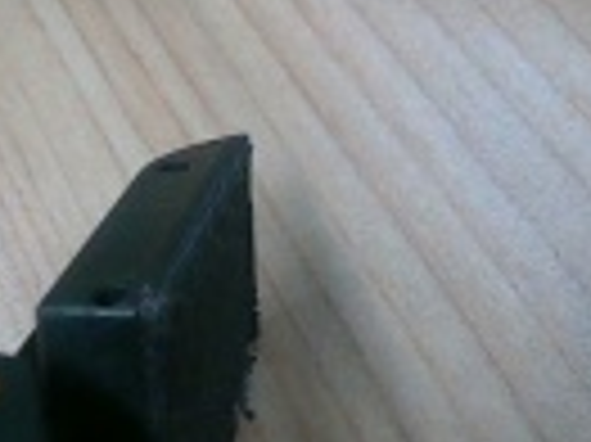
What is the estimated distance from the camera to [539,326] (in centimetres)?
10.5

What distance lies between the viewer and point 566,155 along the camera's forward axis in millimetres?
115

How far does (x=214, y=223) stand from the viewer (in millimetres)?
79

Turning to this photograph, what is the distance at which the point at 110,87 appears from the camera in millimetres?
126

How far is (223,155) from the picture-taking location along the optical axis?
8.8 cm

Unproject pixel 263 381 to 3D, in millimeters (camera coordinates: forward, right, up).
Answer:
(106, -3, -17)

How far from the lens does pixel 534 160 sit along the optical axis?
0.115m

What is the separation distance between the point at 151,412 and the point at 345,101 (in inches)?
2.52

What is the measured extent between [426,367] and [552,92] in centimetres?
3.9

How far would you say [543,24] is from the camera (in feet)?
0.406

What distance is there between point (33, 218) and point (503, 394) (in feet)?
0.189

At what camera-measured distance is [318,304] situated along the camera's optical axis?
10.9cm

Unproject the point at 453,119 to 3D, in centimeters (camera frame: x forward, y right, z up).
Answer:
(11.9, 2.0, 1.2)

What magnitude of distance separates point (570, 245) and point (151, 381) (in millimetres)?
61

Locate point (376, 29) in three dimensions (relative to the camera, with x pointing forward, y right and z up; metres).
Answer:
(0.126, 0.011, 0.025)

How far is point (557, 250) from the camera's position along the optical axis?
10.9 centimetres
